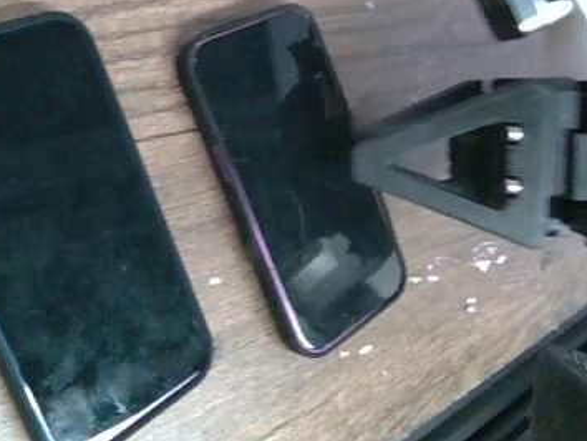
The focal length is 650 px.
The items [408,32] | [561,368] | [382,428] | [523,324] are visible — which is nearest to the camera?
[561,368]

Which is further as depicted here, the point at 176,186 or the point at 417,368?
the point at 417,368

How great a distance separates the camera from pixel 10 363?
0.209m

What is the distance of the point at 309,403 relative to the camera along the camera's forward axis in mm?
312

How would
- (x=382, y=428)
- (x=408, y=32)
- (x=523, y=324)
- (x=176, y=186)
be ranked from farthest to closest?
1. (x=523, y=324)
2. (x=408, y=32)
3. (x=382, y=428)
4. (x=176, y=186)

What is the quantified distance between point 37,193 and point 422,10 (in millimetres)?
259

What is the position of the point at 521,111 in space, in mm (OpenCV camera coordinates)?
(88, -42, 257)

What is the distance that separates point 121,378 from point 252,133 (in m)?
0.114

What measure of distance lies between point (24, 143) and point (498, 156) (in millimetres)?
188

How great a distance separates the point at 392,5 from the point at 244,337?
7.94 inches

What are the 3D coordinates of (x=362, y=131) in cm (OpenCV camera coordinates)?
(3.4, -4.4, 32.5)

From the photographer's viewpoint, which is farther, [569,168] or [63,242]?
[569,168]

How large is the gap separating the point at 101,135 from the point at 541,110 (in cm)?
16.6

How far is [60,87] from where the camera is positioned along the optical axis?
8.68 inches

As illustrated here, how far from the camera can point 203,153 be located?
0.274m

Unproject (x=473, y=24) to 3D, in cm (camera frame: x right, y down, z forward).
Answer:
(11.4, -12.5, 41.5)

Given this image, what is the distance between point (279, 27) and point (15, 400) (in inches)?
7.44

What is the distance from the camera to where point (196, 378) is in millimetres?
256

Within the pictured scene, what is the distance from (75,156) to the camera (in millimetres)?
224

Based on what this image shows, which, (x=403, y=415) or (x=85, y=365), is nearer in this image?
(x=85, y=365)

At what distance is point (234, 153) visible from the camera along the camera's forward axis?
0.273 meters

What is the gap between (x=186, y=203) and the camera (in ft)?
0.879

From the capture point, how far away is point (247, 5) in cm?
29.3
